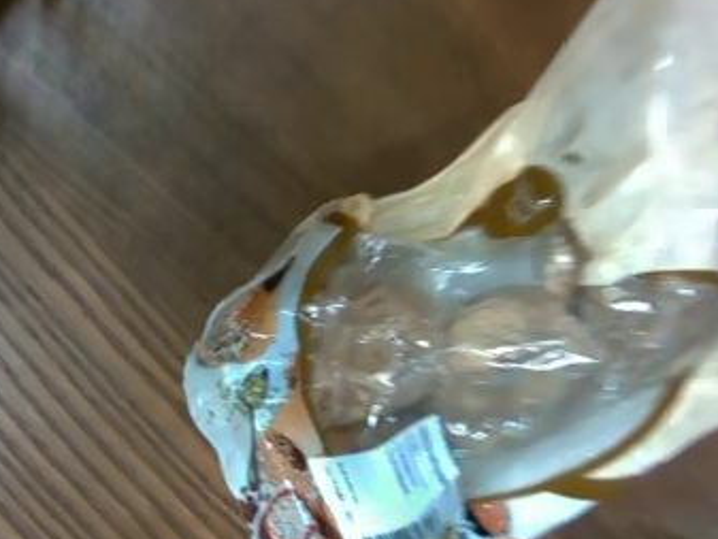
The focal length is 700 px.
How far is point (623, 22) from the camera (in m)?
0.169
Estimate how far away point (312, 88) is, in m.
0.203
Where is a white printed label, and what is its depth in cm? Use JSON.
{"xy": [386, 493], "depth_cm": 19.3}
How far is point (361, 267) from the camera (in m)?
0.179
